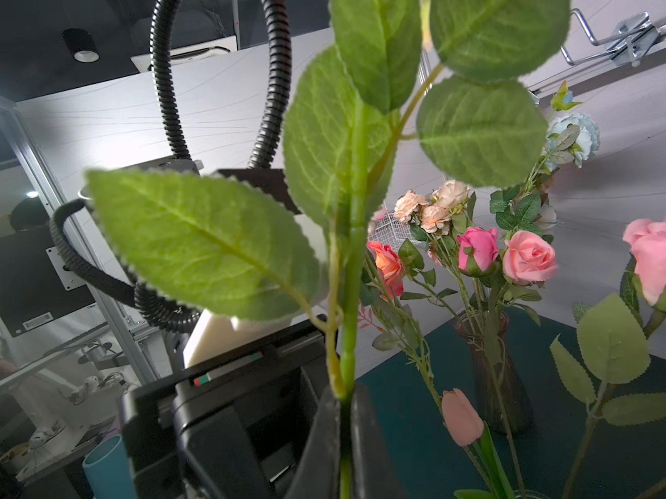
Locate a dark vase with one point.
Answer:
(494, 389)

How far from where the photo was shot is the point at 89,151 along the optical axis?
27.14 inches

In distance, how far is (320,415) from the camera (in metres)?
0.079

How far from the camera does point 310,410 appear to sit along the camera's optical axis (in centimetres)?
12.7

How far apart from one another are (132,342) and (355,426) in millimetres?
846

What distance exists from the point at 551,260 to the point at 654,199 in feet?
1.317

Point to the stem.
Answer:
(350, 302)

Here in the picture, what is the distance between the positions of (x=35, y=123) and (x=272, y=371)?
916mm

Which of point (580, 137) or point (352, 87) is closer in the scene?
point (352, 87)

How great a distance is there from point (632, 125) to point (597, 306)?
1.563 feet

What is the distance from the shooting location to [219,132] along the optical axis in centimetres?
75.3

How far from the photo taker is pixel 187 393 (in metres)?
0.117

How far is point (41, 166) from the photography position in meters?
0.659

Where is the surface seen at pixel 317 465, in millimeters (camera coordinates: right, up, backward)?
(-3, -45, -63)

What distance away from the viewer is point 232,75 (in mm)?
749

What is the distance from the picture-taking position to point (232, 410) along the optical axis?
0.115 m

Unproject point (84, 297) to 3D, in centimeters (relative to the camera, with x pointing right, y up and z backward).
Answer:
(-69.8, -12.6, -79.9)

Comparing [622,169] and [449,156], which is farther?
[622,169]

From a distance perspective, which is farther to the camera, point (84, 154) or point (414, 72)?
point (84, 154)
